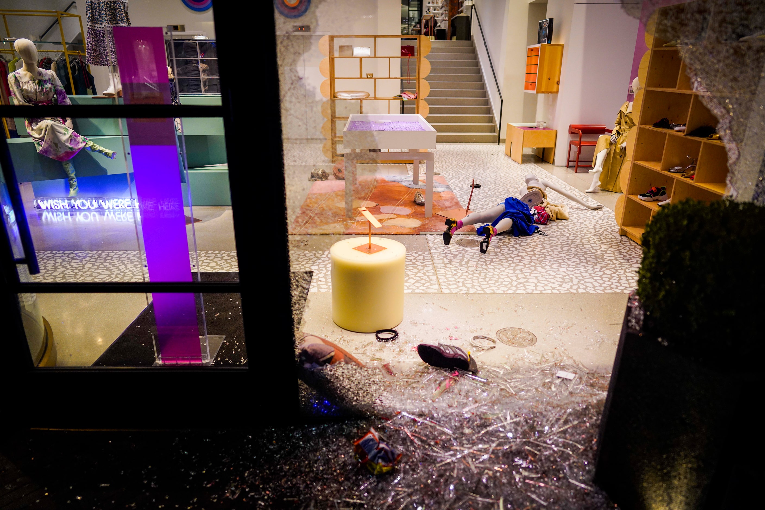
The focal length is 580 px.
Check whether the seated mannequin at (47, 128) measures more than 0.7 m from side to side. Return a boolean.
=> false
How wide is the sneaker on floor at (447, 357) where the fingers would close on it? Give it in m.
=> 0.1
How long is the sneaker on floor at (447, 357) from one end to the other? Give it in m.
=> 0.3
